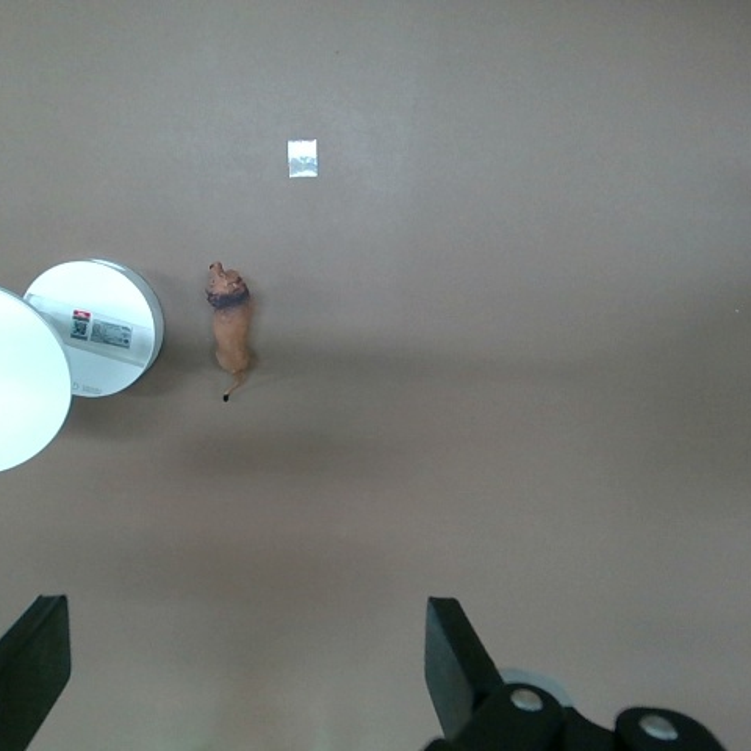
what correction lines the end effector up with the lion at [230, 319]? horizontal and vertical
Answer:
0.036 m left and 0.084 m up to line up with the lion at [230, 319].
Would the lion at [230, 319] remain out ahead of the end effector after it moves 0.25 m forward?
Answer:
Yes
